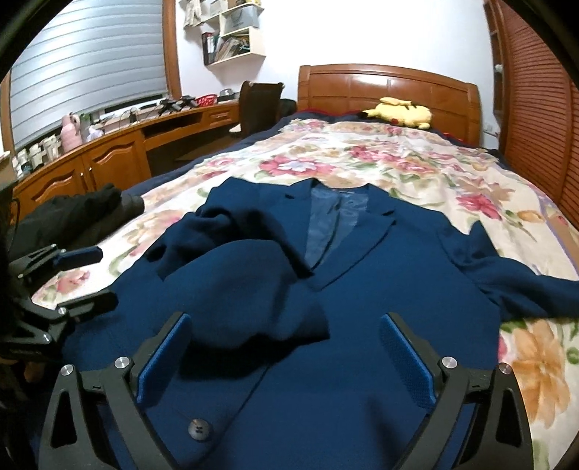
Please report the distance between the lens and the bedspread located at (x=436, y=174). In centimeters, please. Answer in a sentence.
Along the camera's viewing axis, the bedspread located at (x=436, y=174) is 56.4 centimeters out.
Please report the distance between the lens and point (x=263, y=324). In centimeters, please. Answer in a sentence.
Along the camera's viewing axis, point (x=263, y=324) is 16.4 centimeters out.
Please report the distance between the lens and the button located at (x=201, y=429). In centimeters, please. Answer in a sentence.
Along the camera's viewing axis, the button located at (x=201, y=429) is 11.1 centimeters out.
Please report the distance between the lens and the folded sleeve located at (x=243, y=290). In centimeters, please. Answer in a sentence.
Along the camera's viewing axis, the folded sleeve located at (x=243, y=290) is 17.5 centimeters out.
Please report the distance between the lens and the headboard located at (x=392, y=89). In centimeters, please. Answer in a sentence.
Along the camera's viewing axis, the headboard located at (x=392, y=89) is 127.1 centimeters out.
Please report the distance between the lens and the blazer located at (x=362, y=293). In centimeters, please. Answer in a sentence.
Along the camera's viewing axis, the blazer located at (x=362, y=293) is 22.6 centimeters out.
